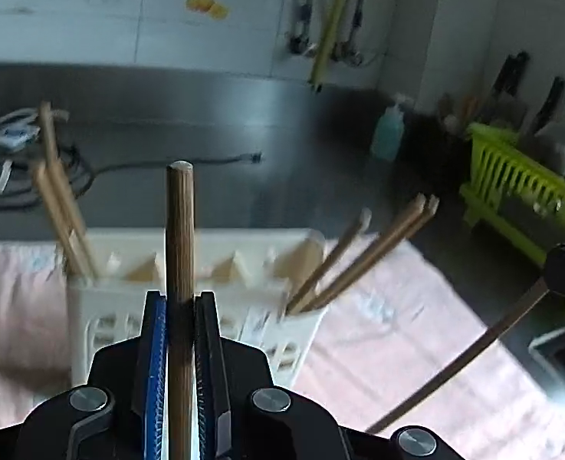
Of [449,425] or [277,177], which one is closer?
[449,425]

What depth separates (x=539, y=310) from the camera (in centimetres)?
67.5

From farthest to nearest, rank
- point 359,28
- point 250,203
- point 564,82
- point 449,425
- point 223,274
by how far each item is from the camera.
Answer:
point 359,28 > point 564,82 > point 250,203 > point 449,425 > point 223,274

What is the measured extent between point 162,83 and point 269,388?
3.305ft

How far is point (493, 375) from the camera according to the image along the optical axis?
49.4 centimetres

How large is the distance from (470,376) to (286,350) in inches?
9.84

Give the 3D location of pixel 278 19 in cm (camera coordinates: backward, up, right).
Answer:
(-103.8, 49.0, 0.5)

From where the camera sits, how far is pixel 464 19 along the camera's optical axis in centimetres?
106.1

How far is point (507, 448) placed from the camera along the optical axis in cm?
39.9

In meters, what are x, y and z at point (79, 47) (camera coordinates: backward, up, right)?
(-0.885, 0.388, -0.423)

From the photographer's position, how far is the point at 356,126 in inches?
49.56

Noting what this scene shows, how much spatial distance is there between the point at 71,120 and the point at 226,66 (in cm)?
37.9

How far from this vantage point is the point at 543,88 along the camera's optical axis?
100.5 centimetres

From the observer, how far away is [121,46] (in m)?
0.925

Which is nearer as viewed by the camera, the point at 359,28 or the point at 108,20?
the point at 108,20

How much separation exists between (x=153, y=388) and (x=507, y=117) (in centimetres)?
124.3

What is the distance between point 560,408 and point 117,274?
519mm

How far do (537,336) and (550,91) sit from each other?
0.651 meters

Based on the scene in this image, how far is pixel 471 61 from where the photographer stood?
113.5 cm

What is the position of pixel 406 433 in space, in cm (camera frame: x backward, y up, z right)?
(-7.7, -3.6, 2.4)

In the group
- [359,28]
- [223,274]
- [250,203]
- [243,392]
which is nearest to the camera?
[243,392]

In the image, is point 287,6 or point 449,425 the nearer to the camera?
point 449,425

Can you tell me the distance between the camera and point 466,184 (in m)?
0.900
